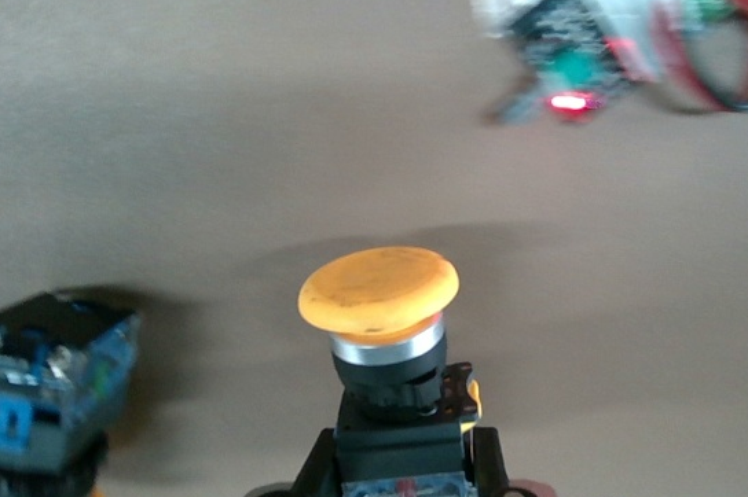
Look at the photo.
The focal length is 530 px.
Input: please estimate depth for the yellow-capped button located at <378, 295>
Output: Roughly 12.4 centimeters from the viewpoint.
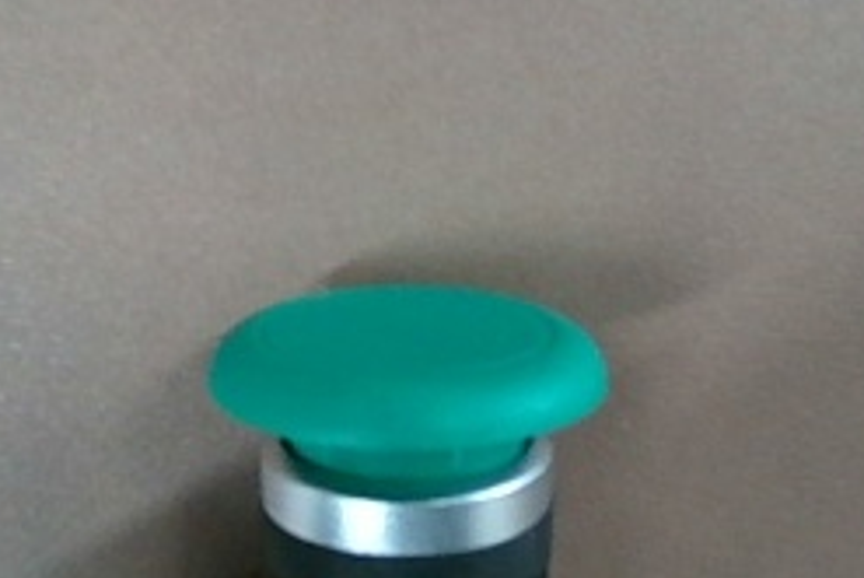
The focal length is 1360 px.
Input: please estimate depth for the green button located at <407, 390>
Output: Roughly 12.3 centimeters from the viewpoint.
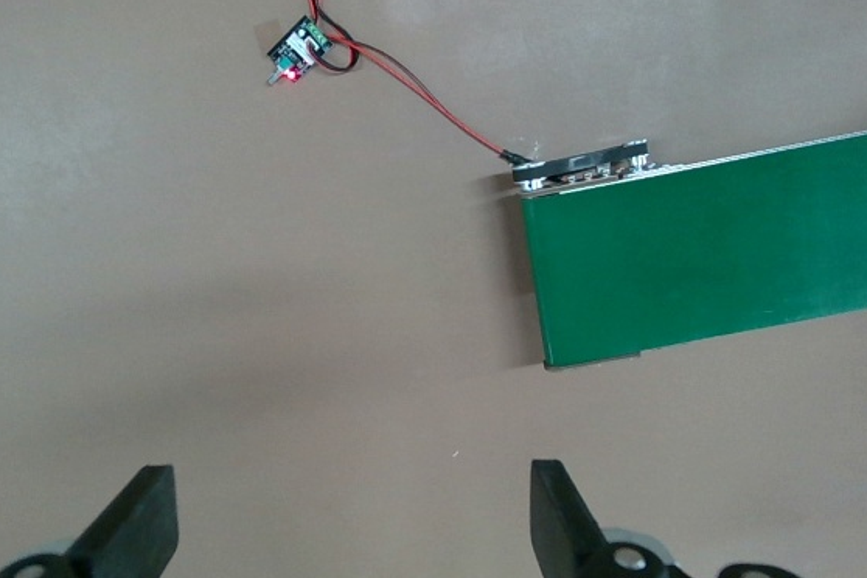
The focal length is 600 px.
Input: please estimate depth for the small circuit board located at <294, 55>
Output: Roughly 53.4 centimeters from the viewpoint.
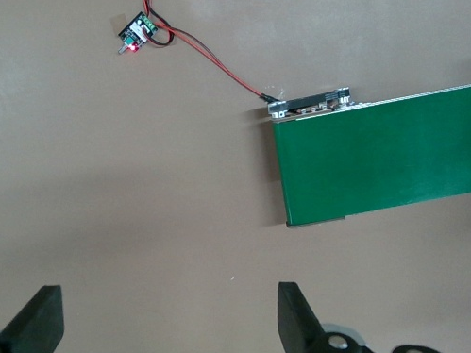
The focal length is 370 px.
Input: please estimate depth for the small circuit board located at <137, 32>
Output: Roughly 53.1 centimeters from the viewpoint.
